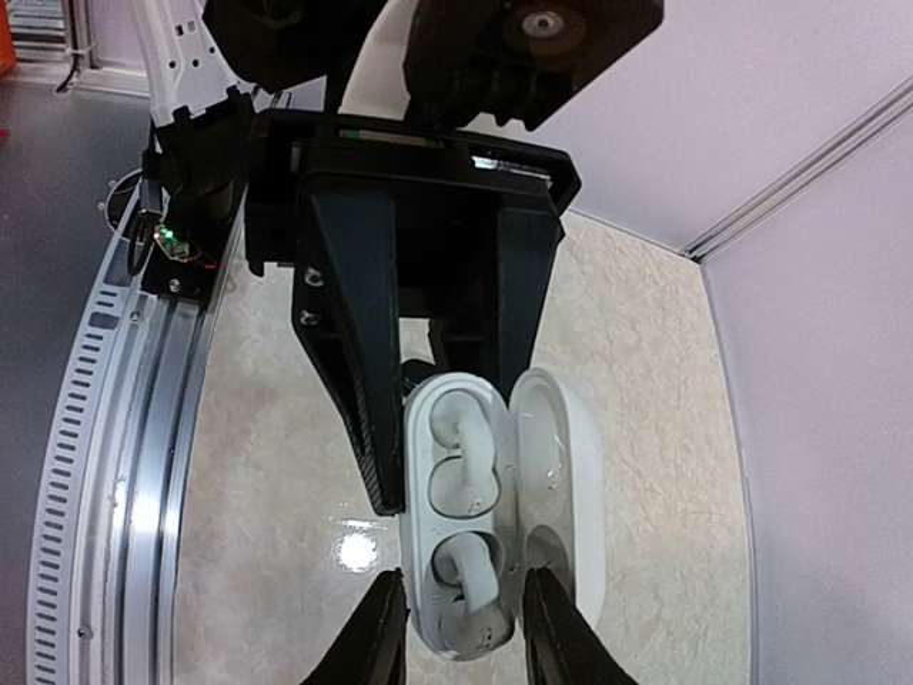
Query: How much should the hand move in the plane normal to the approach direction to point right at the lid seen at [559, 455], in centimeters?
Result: 1.9 centimeters to the right, then 2.8 centimeters up
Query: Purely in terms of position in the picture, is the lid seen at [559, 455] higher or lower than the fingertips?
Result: higher
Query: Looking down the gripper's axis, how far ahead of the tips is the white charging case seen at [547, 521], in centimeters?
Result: approximately 0.6 centimeters
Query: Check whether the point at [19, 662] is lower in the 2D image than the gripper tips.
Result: yes
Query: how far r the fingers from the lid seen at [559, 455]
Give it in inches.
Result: approximately 1.4 inches
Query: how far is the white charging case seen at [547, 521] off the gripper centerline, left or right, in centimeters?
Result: 1.7 centimeters to the right
